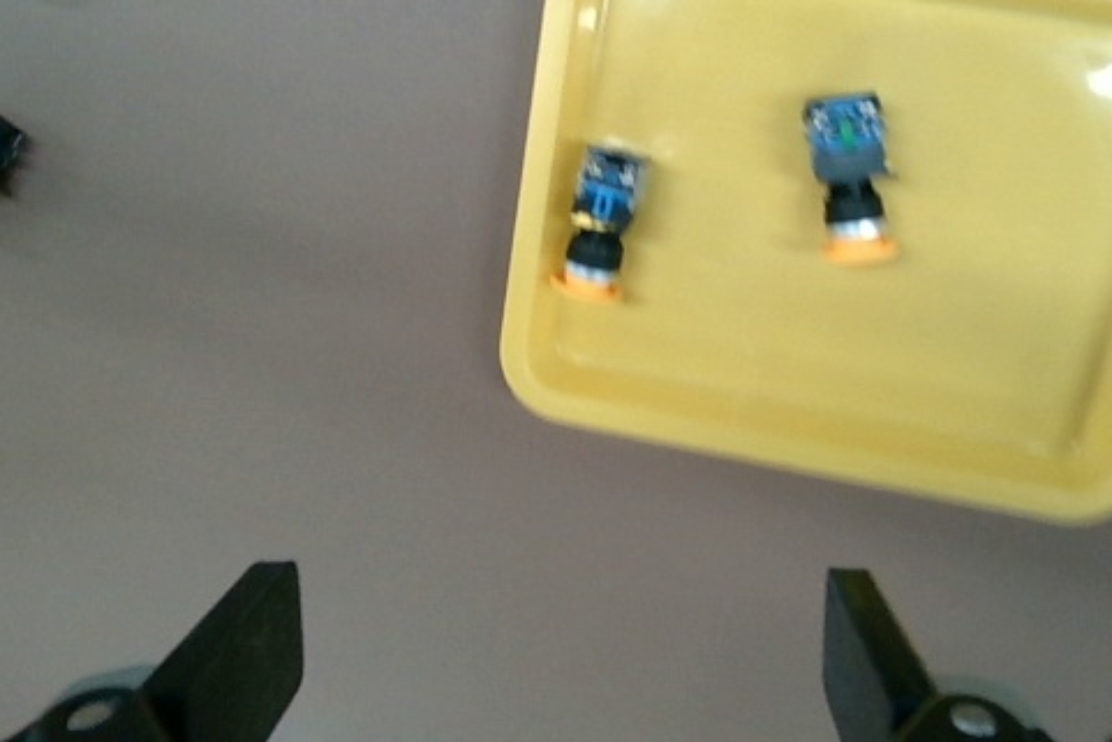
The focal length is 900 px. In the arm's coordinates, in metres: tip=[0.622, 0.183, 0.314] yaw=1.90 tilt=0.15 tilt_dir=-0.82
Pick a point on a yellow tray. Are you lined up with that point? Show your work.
Yellow tray: at (995, 364)
Going straight down, the gripper lands at: (684, 268)
Error right in the image ~ 0.164 m
Error up in the image ~ -0.050 m
Image right, in the arm's axes = (cos(yaw), sin(yaw)) = (cos(1.90), sin(1.90)) = (-0.323, 0.946)
Image up, in the arm's axes = (-sin(yaw), cos(yaw)) = (-0.946, -0.323)
Move = error right * image right + error up * image up = 0.164 * (-0.323, 0.946) + (-0.050) * (-0.946, -0.323) = (-0.006, 0.171) m
New position = tip + move = (0.622, 0.183) + (-0.006, 0.171) = (0.616, 0.354) m
Length of the move = sqrt((-0.006)**2 + 0.171**2) = 0.171 m
Lined up (within 0.02 m)? 0.171 >= 0.02, so no
